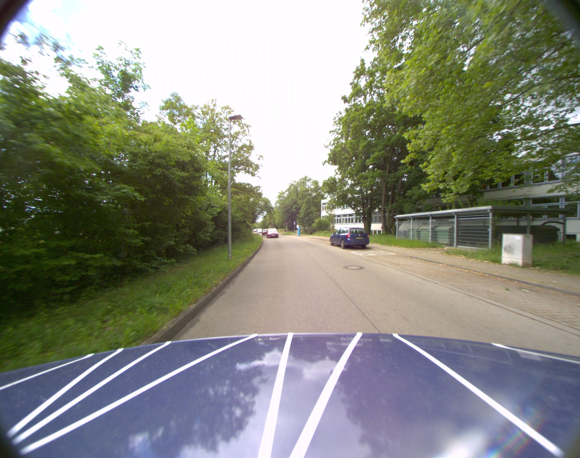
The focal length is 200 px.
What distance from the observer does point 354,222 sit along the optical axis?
48544 millimetres

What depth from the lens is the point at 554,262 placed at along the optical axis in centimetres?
767

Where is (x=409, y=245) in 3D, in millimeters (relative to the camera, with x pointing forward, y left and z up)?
(13738, -8009, -953)

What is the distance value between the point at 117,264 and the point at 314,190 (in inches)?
2542

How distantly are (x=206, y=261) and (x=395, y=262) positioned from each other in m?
8.57

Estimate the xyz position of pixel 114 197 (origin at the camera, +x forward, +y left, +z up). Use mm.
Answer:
(3882, 3373, 648)

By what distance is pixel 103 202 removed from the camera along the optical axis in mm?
3724

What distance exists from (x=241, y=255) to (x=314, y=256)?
4.29m

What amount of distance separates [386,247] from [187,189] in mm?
14160

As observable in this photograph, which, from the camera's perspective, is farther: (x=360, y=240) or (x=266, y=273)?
(x=360, y=240)

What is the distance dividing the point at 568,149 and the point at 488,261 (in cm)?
1330

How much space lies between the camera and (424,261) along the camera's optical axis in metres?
9.25

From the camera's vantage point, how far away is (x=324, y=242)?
2240cm

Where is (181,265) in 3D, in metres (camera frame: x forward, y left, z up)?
(8.33, 4.47, -1.39)

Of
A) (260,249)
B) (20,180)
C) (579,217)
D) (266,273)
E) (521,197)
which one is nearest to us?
(20,180)

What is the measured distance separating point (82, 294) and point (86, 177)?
3.17m

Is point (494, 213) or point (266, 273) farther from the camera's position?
point (494, 213)

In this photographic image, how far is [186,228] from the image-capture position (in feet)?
31.8

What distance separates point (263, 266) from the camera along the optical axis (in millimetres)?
9038

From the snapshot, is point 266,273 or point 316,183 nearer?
point 266,273

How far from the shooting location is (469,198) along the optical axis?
910 inches

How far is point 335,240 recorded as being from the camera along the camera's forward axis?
15.9 metres

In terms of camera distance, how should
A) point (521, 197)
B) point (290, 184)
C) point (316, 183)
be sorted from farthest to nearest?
point (290, 184) > point (316, 183) > point (521, 197)
